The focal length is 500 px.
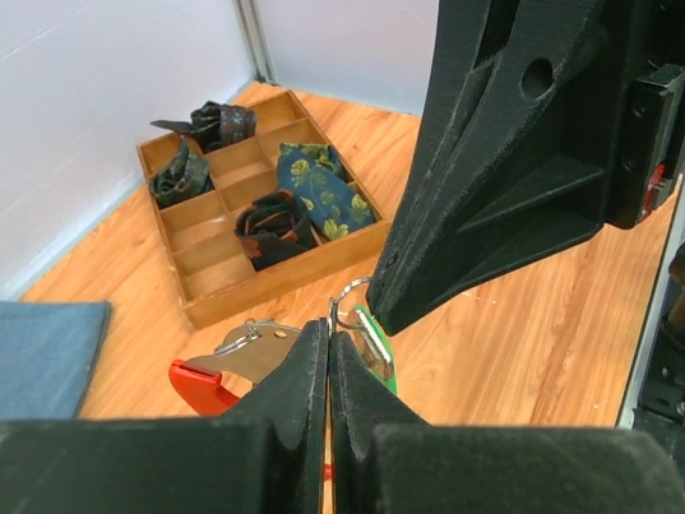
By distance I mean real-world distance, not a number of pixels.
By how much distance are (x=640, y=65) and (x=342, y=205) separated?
19.96 inches

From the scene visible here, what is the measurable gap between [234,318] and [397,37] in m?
0.503

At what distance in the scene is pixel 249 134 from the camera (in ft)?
2.411

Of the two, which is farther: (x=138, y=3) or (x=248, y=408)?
(x=138, y=3)

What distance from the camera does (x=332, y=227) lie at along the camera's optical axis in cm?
62.9

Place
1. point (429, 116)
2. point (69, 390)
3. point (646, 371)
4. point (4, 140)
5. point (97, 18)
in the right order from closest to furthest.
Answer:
point (429, 116), point (646, 371), point (69, 390), point (4, 140), point (97, 18)

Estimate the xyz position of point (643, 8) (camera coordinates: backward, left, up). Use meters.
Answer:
(-0.119, -0.070, 0.058)

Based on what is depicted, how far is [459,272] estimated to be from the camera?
0.518ft

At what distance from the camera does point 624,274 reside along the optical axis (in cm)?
56.2

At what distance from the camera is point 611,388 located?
480mm

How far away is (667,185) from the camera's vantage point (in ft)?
0.505

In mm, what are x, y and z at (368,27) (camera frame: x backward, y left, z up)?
(-797, -40, 361)

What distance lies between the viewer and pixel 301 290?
0.604 meters

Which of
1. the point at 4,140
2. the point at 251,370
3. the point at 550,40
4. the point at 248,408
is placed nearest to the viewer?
the point at 248,408

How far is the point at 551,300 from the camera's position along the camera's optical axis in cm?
55.2

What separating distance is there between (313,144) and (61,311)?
0.384m

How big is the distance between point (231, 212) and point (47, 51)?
30.2 centimetres

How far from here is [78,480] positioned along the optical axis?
3.1cm

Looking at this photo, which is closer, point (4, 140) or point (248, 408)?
point (248, 408)

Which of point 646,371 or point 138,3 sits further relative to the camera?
point 138,3

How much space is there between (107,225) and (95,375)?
25.5 cm

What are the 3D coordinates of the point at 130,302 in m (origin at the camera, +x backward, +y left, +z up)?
(-0.624, 0.269, -0.058)

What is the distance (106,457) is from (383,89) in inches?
34.96
